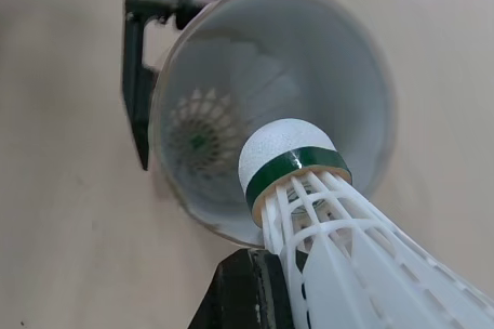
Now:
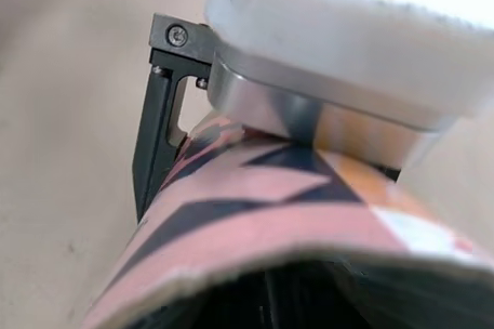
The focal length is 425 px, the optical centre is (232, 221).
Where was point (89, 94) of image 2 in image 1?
[63, 62]
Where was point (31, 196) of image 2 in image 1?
[49, 136]
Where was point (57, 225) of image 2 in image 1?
[74, 151]
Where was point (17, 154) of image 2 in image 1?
[27, 110]
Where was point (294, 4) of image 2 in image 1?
out of view
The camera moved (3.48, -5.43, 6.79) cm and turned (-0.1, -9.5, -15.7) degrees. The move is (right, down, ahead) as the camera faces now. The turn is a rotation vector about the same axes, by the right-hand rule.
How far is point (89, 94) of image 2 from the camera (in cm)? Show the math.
In image 1: (63, 62)
Lens distortion: small
Without the rotation = (63, 62) rotated by (0.1, 9.5, 15.7) degrees = (186, 39)
Parallax in x = 186 - 89 = 97 px
Pixels from centre = 186 - 232 = -46 px
Depth = (focal length * move right - pixels from centre * move ahead) / parallax = (425 * 3.48 - (-46) * 6.79) / 97 = (1479 - (-312.34)) / 97 = 1791.34 / 97 = 18.5 cm
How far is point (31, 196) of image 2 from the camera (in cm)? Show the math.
In image 1: (49, 136)
Lens distortion: small
Without the rotation = (49, 136) rotated by (0.1, 9.5, 15.7) degrees = (155, 105)
Parallax in x = 155 - 31 = 124 px
Pixels from centre = 155 - 232 = -77 px
Depth = (focal length * move right - pixels from centre * move ahead) / parallax = (425 * 3.48 - (-77) * 6.79) / 124 = (1479 - (-522.83)) / 124 = 2001.83 / 124 = 16.1 cm
